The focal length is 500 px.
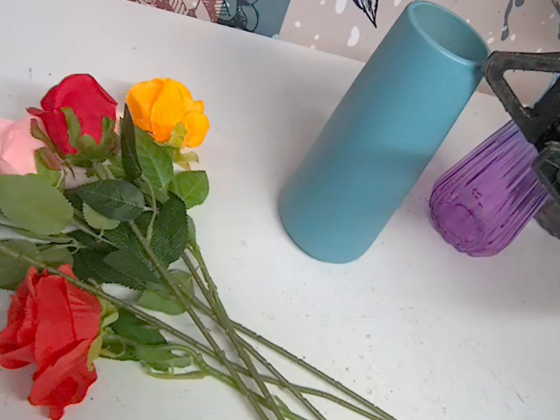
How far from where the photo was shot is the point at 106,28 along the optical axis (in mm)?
552

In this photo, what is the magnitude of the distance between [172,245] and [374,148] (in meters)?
0.168

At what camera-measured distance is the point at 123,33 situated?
559 mm

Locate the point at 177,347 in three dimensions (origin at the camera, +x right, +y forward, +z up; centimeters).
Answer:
(-7.0, 35.2, -8.9)

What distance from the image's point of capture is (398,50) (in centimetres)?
35.0

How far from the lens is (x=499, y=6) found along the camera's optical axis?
0.754 metres

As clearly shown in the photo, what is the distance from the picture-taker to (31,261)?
1.064ft

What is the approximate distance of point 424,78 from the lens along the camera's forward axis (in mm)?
343

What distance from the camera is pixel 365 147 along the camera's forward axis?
38.7 centimetres

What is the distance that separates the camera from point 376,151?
384mm

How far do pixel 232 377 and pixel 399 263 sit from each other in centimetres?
22.7

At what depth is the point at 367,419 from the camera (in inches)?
15.55

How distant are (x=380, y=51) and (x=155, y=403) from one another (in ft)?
0.915

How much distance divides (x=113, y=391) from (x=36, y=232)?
0.381 ft

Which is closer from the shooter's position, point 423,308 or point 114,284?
point 114,284

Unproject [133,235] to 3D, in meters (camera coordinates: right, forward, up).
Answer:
(-0.106, 0.376, -0.018)

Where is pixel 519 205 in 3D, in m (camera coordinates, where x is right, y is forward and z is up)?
(0.250, 0.515, 0.004)

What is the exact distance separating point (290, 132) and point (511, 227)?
261 mm

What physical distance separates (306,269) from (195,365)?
140 millimetres
